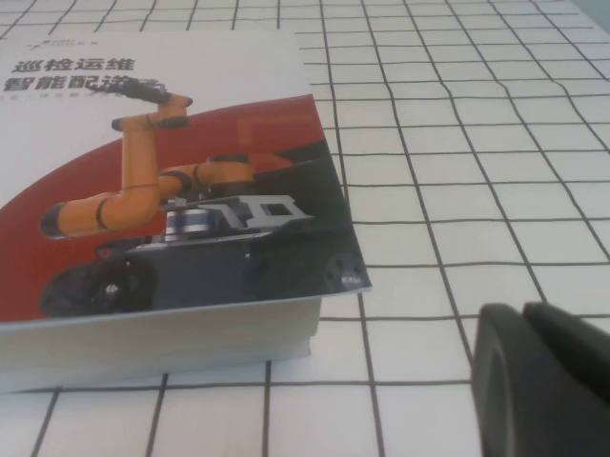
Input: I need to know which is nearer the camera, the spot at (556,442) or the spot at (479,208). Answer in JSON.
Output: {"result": "spot at (556,442)"}
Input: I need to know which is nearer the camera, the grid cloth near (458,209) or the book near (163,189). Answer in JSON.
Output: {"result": "book"}
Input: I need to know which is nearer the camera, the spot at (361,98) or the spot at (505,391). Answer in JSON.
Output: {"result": "spot at (505,391)"}
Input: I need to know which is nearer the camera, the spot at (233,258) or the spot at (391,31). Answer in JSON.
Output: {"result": "spot at (233,258)"}
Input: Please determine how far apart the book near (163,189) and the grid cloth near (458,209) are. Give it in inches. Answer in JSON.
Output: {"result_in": 7.4}
